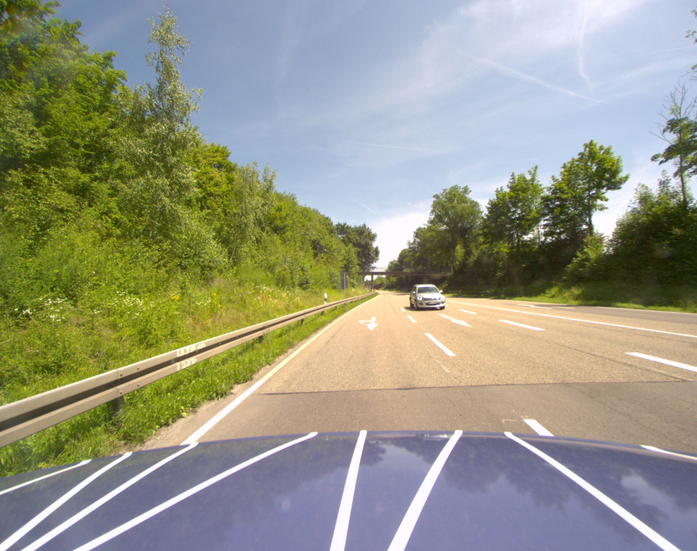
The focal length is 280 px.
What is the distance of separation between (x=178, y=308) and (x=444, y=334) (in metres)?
9.48

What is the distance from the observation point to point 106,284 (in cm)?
912

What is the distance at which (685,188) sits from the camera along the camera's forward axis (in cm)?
1863

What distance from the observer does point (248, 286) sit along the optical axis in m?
18.2

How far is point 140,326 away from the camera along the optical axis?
7.78 metres

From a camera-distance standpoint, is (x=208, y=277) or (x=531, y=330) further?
(x=208, y=277)

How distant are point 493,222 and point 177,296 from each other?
36561mm

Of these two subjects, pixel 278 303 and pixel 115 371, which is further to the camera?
pixel 278 303

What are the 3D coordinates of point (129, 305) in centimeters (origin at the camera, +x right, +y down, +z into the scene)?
(-597, 86, 805)

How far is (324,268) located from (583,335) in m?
37.0

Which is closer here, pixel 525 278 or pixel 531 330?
pixel 531 330

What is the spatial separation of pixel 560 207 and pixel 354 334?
2858cm

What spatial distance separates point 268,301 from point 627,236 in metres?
25.8

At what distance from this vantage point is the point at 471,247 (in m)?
50.7

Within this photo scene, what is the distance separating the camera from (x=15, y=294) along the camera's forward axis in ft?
19.8

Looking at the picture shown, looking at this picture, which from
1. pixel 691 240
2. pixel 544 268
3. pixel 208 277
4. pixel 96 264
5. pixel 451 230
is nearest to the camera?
pixel 96 264

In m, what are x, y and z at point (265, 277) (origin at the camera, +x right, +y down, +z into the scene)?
(-5.62, 0.15, 19.69)

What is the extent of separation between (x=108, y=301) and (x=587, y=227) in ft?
119

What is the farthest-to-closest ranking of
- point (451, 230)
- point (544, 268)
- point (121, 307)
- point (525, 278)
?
point (451, 230)
point (525, 278)
point (544, 268)
point (121, 307)

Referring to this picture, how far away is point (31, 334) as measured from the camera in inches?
217

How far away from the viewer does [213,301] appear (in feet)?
36.9

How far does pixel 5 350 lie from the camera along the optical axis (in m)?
5.38

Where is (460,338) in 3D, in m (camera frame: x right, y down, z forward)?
(3.48, 1.95, 8.45)
